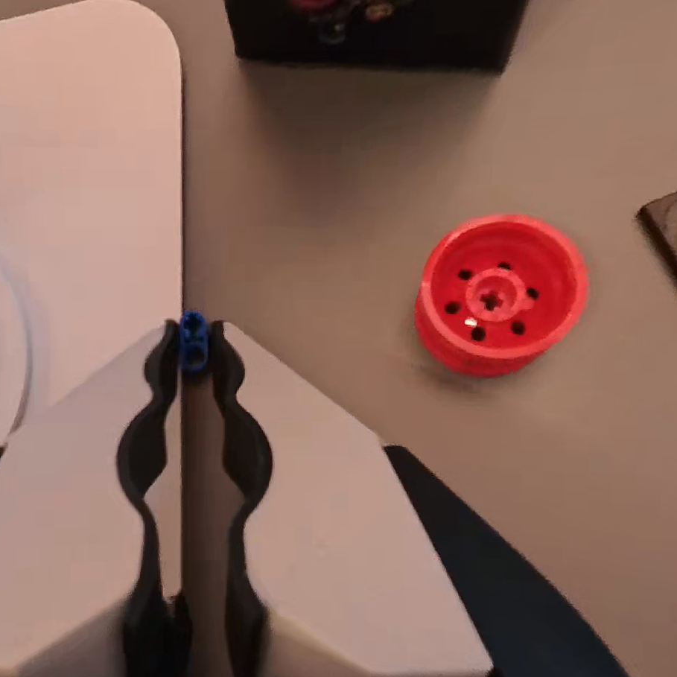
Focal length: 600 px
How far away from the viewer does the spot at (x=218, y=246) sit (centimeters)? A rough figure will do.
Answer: The camera is 16 cm from the spot at (x=218, y=246).
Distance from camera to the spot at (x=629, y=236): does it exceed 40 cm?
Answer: no
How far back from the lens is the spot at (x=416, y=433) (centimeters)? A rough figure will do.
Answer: It's 15 cm away.
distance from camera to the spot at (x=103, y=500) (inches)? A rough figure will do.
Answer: Around 3 in.
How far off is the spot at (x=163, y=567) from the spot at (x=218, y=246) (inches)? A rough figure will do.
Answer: Just about 3 in.
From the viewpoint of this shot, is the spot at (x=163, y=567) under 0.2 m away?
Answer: yes
